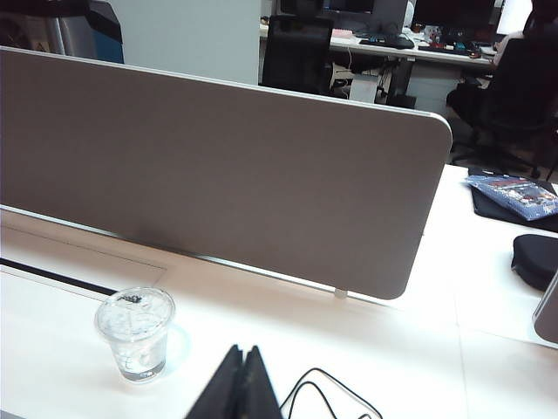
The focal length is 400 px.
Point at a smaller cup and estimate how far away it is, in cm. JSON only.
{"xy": [136, 332], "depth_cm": 48.4}
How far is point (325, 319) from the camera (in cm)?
66.4
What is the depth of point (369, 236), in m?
0.628
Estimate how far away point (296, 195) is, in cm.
62.6
